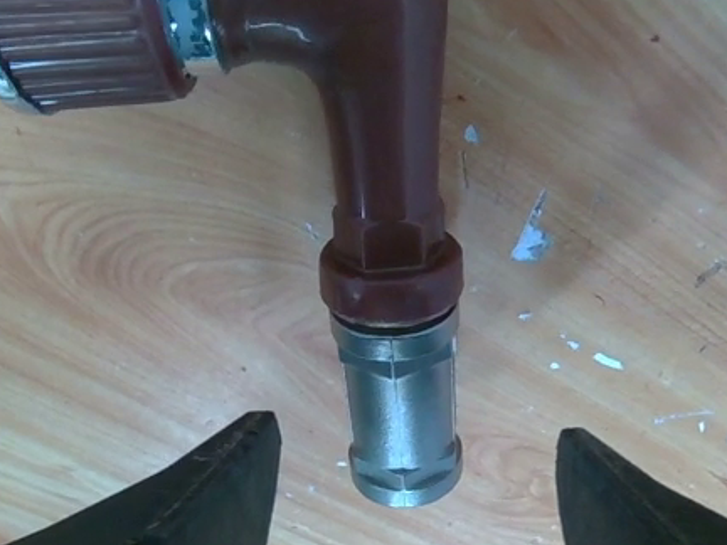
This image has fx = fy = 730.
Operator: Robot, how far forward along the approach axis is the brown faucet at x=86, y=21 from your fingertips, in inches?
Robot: The brown faucet at x=86, y=21: 0.5 inches.
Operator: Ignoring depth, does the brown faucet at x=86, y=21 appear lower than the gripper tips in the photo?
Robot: No.
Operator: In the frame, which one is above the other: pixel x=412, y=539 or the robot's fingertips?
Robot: In the frame, the robot's fingertips are above pixel x=412, y=539.
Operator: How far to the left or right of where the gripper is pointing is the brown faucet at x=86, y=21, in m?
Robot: That's 0.043 meters left.
